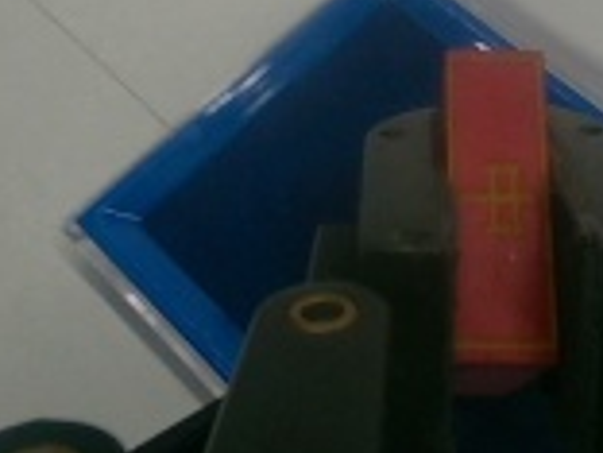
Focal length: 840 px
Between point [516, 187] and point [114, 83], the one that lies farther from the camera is point [114, 83].
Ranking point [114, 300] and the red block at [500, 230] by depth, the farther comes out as point [114, 300].
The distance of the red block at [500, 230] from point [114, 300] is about 10.0 centimeters.
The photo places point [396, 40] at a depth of 16.5 centimeters.
